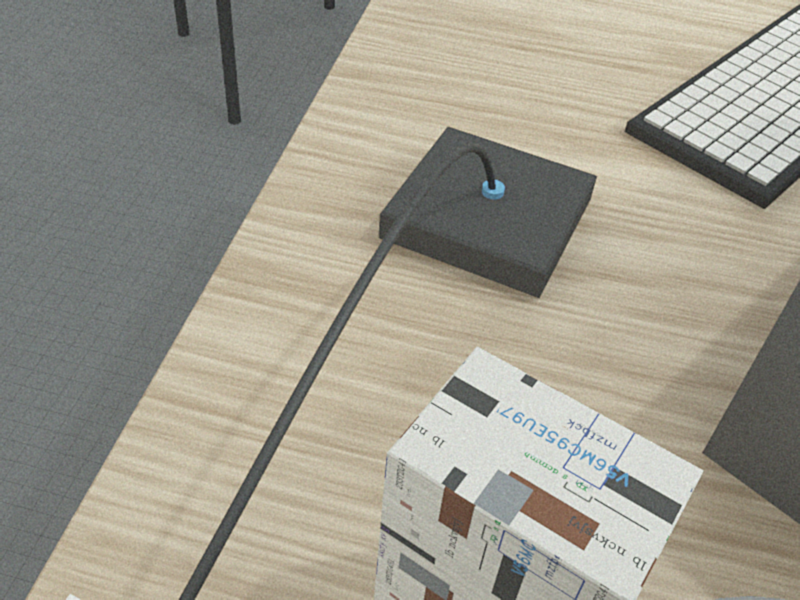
If you measured from the camera, would the spot at pixel [555, 76] or the spot at pixel [293, 413] be closer? the spot at pixel [293, 413]
What depth does the camera see the spot at pixel [347, 185] at? No need to be exact. approximately 26 inches
Tell me how far into the scene the spot at pixel [521, 550] sits, measured from the camera. No need to be exact. approximately 12 inches
